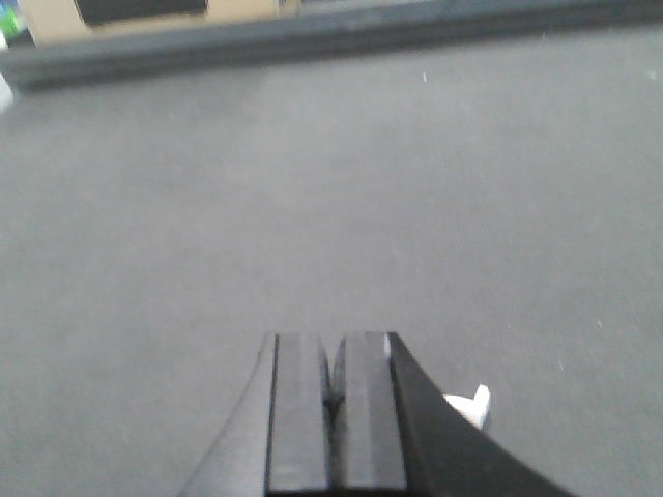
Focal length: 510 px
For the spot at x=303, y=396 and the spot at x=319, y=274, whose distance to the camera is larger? the spot at x=319, y=274
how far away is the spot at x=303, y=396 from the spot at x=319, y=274 about 16.3 inches
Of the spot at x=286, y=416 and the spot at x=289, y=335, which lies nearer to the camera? the spot at x=286, y=416
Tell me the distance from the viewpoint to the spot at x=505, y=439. about 14.0 inches
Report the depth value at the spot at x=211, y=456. about 3.1 inches
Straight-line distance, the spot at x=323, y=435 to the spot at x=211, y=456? about 0.7 inches
